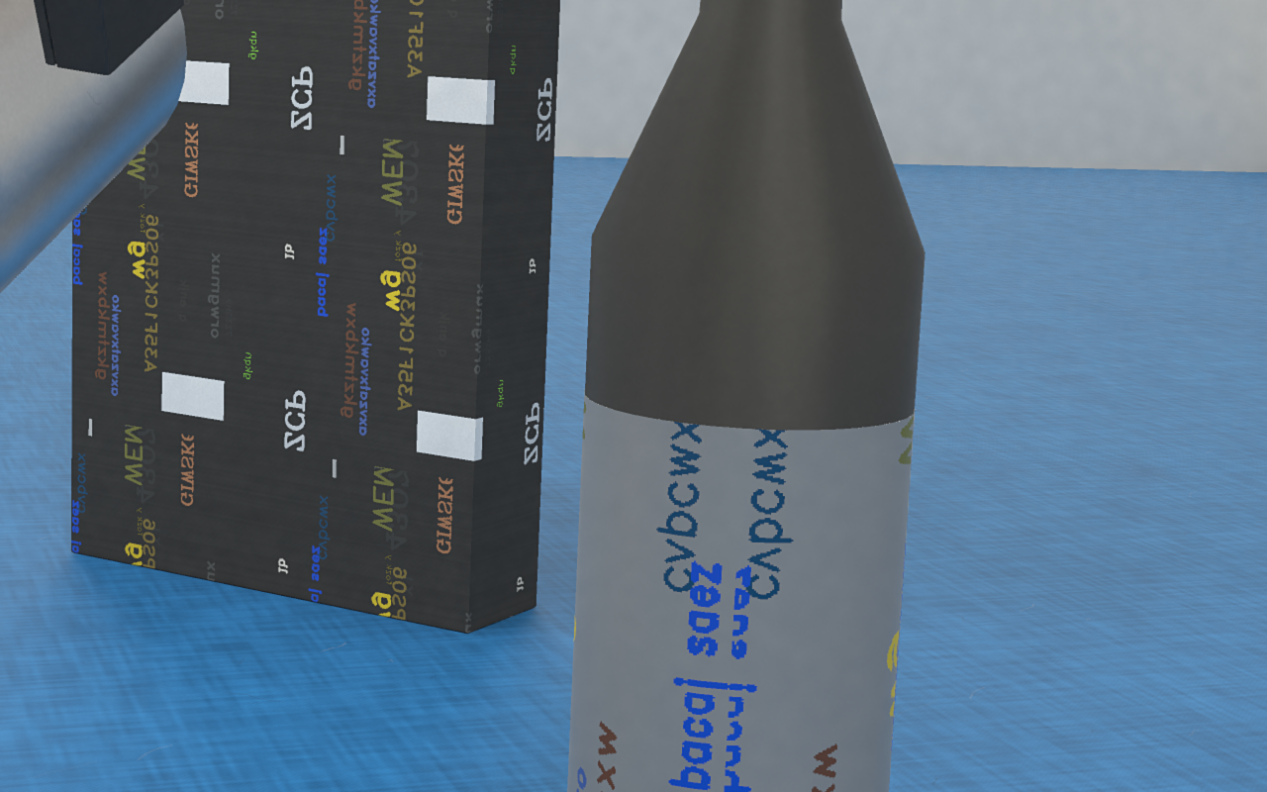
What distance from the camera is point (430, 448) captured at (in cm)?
85.3

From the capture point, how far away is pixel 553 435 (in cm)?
126.8

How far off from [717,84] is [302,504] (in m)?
0.443

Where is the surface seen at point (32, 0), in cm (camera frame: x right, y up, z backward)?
(-9.4, 6.2, -34.9)

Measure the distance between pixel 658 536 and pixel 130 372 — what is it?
19.10 inches

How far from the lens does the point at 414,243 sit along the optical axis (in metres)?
0.845

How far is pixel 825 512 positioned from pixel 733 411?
30 mm

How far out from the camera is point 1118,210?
10.242ft

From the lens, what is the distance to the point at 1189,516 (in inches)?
44.49

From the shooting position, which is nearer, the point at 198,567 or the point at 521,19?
the point at 521,19

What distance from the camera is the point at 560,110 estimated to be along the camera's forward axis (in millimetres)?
3714

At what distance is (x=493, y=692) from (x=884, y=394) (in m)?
0.330

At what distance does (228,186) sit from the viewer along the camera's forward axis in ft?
2.904

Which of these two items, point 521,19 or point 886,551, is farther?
point 521,19

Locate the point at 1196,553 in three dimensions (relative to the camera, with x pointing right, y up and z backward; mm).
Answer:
(263, -74, -1048)

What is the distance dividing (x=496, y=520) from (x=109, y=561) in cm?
18.5

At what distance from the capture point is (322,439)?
0.878 meters

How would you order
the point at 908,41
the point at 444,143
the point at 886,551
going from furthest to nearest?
the point at 908,41 > the point at 444,143 > the point at 886,551

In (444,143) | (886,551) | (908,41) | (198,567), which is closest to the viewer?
(886,551)

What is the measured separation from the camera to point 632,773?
0.500 meters

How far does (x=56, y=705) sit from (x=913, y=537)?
44.8 cm

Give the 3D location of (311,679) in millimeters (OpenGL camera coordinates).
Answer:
(-114, -100, -790)
